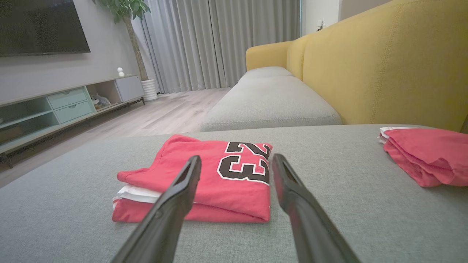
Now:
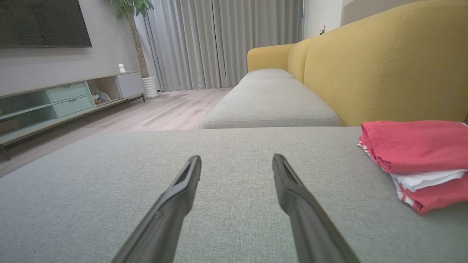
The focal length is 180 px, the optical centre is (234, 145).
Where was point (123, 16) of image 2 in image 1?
[120, 20]
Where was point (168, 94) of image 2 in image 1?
[168, 96]
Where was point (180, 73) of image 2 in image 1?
[179, 75]
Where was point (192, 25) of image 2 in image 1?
[189, 26]
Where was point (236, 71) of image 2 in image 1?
[235, 70]
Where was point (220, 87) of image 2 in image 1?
[219, 87]
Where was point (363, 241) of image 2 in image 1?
[363, 249]
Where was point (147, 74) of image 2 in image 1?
[146, 77]
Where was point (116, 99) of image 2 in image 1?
[116, 103]
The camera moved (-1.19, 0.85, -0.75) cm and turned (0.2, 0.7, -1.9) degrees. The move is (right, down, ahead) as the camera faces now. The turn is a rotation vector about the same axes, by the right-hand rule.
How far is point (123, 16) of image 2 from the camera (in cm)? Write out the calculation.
In image 1: (120, 20)
Lens distortion: small
With the camera's turn undone = (120, 20) rotated by (-0.2, -0.7, 1.9) degrees = (121, 16)
Parallax in x = 121 − 123 = -2 px, too small to triangulate
Estimated depth ≈ 290.3 cm
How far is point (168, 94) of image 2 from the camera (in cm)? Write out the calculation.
In image 1: (168, 96)
Lens distortion: small
With the camera's turn undone = (168, 96) rotated by (-0.2, -0.7, 1.9) degrees = (167, 94)
Parallax in x = 167 − 168 = -1 px, too small to triangulate
Estimated depth ≈ 353.9 cm
